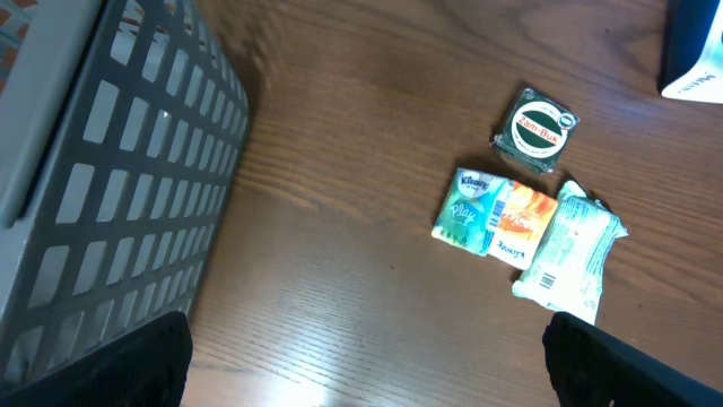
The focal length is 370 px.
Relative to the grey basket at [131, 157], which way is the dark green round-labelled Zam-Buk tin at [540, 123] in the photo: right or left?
Right.
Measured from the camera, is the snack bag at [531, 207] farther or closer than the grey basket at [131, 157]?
Farther.
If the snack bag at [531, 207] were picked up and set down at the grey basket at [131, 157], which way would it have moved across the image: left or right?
Left.
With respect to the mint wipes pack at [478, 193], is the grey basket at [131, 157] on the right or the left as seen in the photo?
Left.
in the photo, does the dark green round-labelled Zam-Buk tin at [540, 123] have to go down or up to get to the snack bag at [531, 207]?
Down.
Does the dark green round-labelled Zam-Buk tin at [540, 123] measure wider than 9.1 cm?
No.
